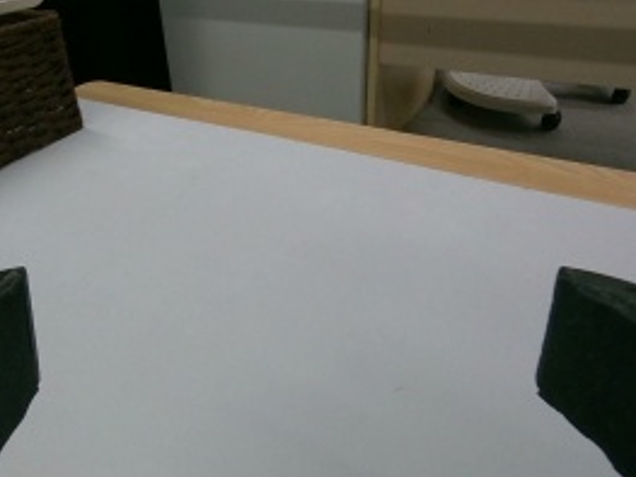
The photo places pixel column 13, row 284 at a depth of 3 inches.
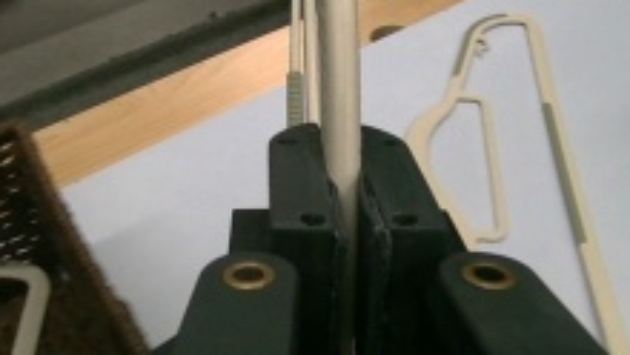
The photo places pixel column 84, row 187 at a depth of 18 inches.
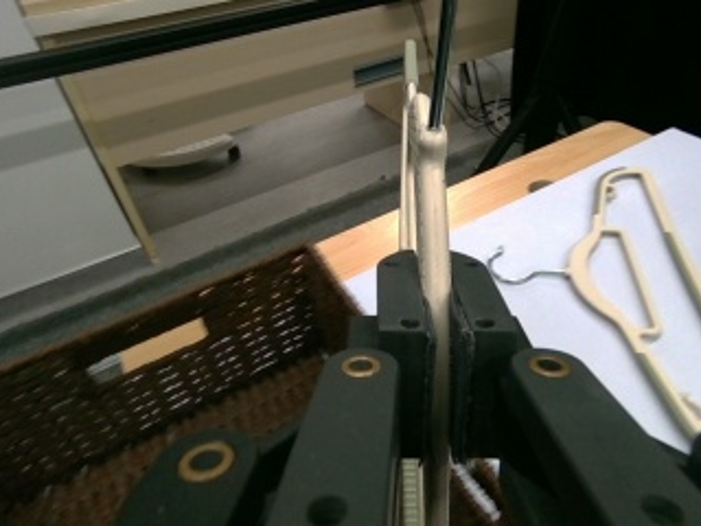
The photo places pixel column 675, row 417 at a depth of 14 inches.
